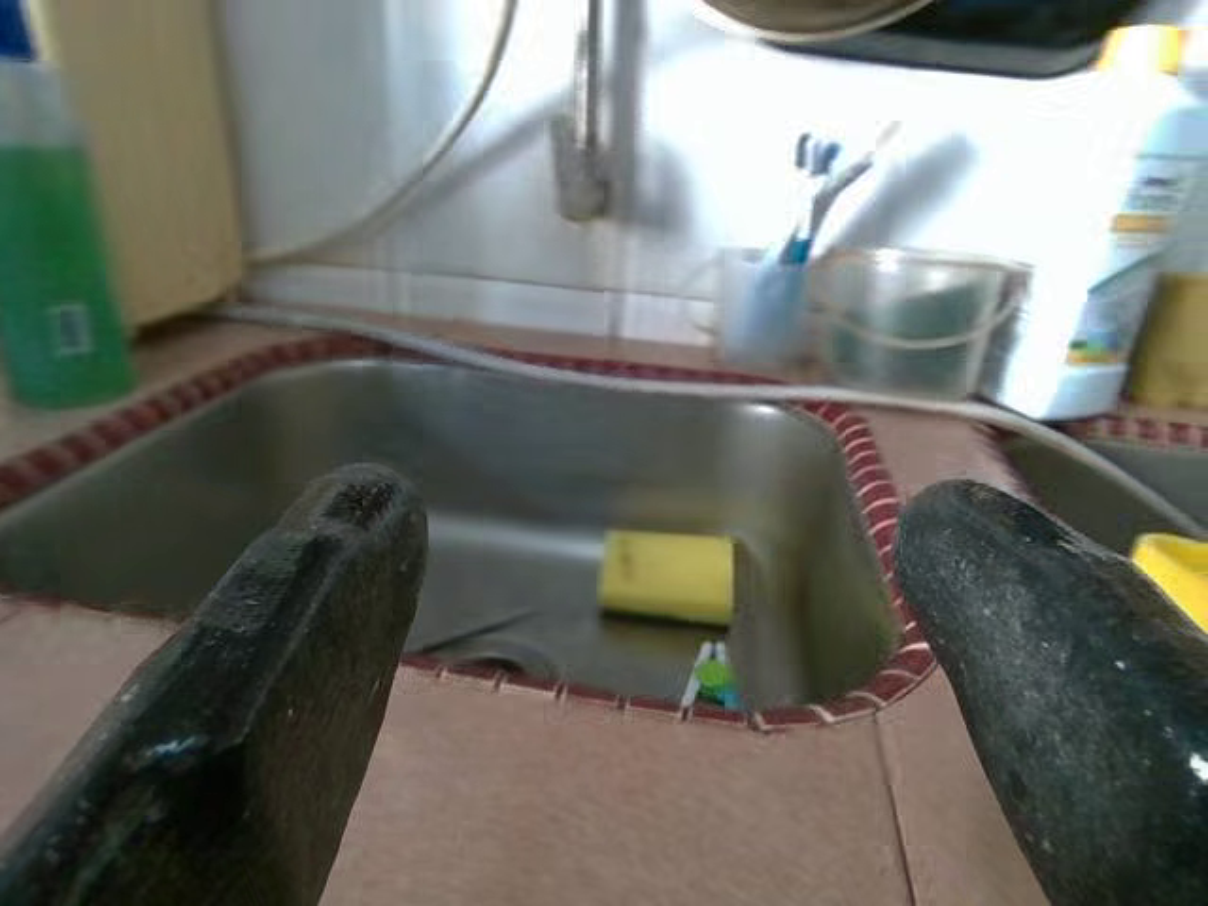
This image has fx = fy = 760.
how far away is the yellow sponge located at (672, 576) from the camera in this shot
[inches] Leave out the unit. 21.0
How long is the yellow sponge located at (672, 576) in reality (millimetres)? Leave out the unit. 93
